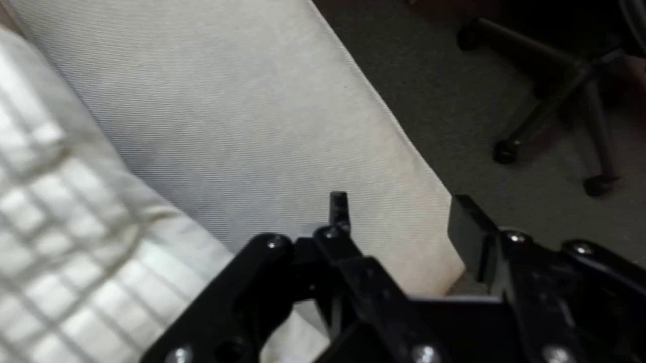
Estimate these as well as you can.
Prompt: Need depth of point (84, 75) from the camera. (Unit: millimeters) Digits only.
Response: 299

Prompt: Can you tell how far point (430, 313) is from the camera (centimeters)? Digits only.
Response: 8.9

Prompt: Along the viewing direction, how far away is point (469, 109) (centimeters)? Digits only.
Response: 117.6

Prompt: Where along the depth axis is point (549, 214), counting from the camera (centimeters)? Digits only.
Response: 115.6

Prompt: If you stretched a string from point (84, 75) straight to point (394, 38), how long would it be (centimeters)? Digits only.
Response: 104.5

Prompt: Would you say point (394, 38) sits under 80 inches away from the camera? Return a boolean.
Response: true

